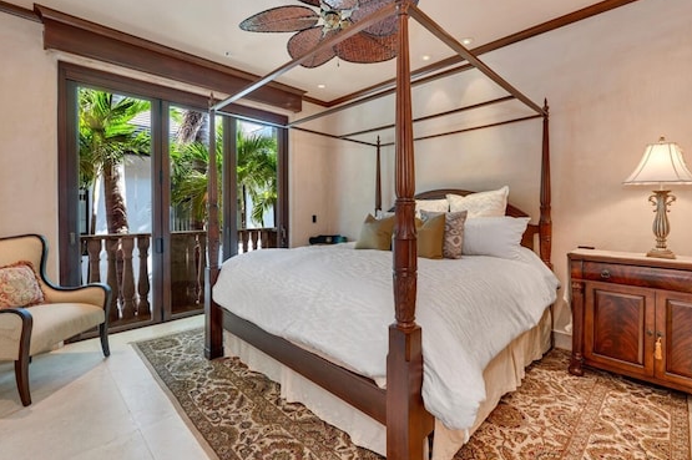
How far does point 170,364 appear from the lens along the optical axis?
8.71 ft

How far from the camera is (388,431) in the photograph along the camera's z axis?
142 centimetres

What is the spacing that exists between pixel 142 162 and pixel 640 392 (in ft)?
14.9

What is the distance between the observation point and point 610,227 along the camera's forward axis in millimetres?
2607

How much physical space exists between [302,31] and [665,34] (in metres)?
2.53

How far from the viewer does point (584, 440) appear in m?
1.73

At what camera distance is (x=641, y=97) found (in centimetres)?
243

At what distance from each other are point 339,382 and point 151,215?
2.92m

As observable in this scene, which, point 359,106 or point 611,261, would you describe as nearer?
point 611,261

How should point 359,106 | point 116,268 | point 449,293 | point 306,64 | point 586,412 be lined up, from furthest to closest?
point 359,106 → point 116,268 → point 306,64 → point 586,412 → point 449,293

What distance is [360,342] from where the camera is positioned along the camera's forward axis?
1.53m

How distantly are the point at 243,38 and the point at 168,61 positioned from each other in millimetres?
883

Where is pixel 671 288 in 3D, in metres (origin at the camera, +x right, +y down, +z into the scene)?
(1.92, 0.34, 2.01)

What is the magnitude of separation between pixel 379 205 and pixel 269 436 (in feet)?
9.65

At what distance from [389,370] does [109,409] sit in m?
1.79

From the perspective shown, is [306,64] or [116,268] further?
[116,268]

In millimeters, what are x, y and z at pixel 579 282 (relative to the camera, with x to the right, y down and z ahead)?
(1608, 357, 2350)

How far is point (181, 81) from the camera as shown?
11.7 ft

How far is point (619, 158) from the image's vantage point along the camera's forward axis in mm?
2541

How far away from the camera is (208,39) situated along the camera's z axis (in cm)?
319

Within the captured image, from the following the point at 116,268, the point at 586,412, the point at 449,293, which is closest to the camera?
the point at 449,293

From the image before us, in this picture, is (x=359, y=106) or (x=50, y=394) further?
(x=359, y=106)

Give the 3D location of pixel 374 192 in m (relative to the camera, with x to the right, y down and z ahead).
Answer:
(0.38, -0.50, 4.50)
